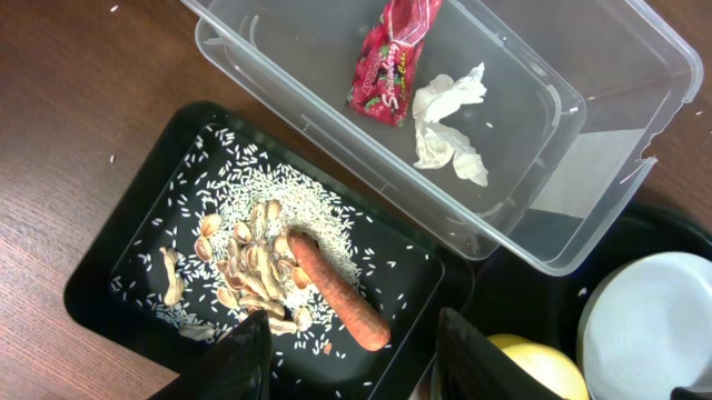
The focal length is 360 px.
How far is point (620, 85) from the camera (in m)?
0.296
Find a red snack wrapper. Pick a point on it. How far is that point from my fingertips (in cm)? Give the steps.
Where the fingertips would meet: at (353, 328), depth ≈ 9.5 cm
Red snack wrapper: at (384, 76), depth ≈ 29.9 cm
Forward = object depth − fingertip depth = 29.9 − 9.5 = 20.4 cm
Right of the fingertips ≈ 2.4 cm
Down from the fingertips ≈ -13.7 cm
Total distance = √(forward² + right² + down²) = √(20.4² + 2.4² + (-13.7)²) = 24.7 cm
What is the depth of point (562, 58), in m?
0.317
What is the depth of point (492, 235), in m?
0.232
